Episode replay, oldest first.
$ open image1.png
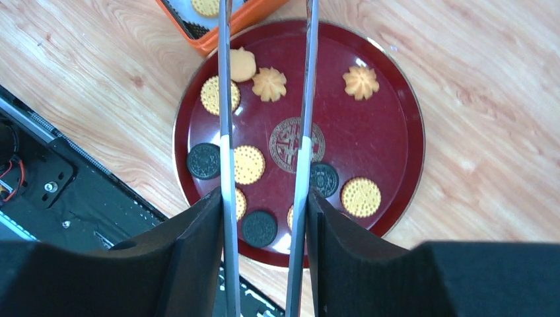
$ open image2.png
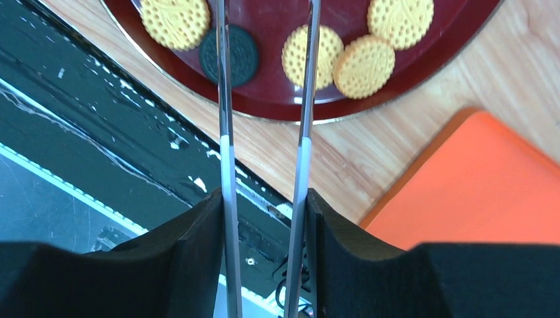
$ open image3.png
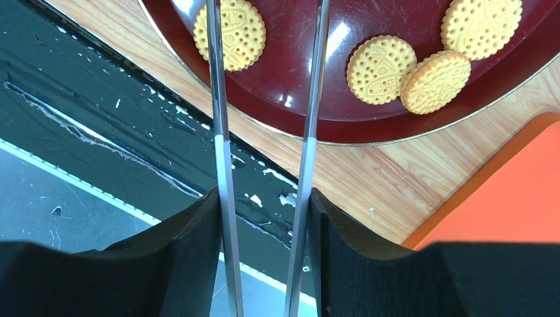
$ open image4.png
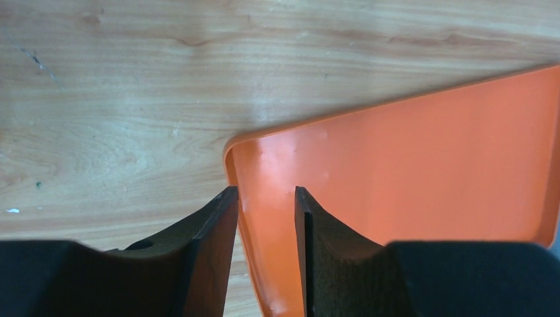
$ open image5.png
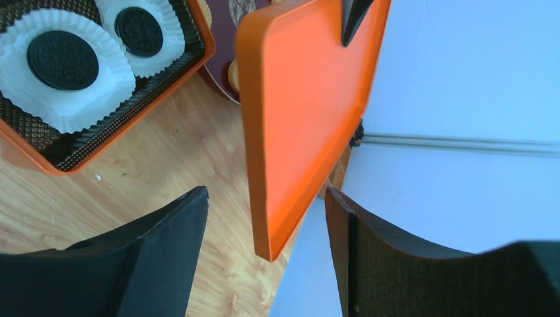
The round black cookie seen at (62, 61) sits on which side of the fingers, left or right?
Left.
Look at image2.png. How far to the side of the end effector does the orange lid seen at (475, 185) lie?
Right by 20.8 cm.
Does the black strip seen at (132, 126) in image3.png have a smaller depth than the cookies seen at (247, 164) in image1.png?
Yes.
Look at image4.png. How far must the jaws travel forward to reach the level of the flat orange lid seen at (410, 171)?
7.3 cm.
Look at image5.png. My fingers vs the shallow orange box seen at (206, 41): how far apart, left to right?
Left by 7.1 cm.
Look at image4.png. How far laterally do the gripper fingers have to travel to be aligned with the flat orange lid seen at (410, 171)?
Right by 12.5 cm.
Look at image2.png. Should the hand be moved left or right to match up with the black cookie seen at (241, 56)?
Left.
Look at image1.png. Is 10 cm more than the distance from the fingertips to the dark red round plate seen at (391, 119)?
No.
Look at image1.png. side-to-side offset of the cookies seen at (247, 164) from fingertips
Left by 3.1 cm.
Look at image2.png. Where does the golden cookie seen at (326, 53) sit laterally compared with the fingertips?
Right by 4.3 cm.
